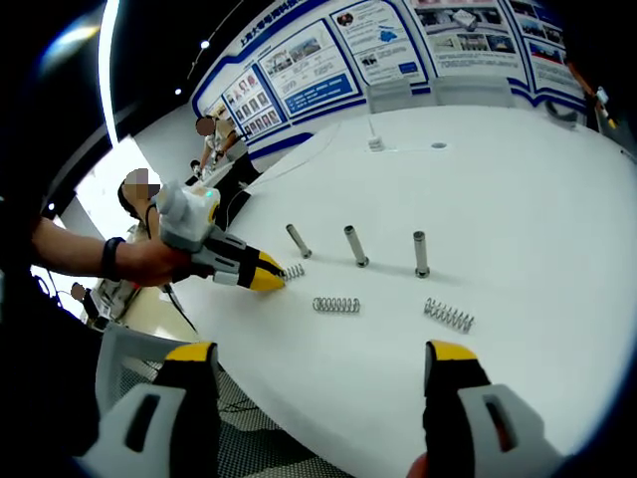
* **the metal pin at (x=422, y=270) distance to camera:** 8.2 in
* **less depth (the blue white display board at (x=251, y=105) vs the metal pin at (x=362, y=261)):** the metal pin
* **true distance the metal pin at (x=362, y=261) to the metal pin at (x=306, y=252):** 3.7 in
